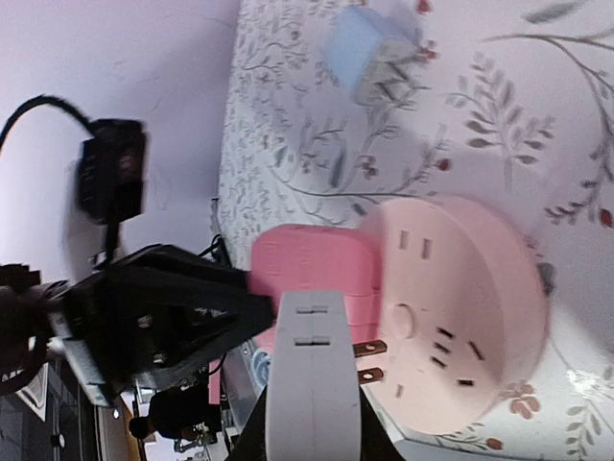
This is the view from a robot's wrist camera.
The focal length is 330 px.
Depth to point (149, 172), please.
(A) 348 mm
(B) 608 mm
B
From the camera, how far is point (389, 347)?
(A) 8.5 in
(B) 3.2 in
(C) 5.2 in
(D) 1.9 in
C
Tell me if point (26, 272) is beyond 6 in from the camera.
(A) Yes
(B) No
A
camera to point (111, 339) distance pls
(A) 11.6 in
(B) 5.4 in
B
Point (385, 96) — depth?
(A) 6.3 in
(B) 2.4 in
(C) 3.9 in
A
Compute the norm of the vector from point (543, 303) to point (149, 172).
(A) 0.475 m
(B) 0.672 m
B
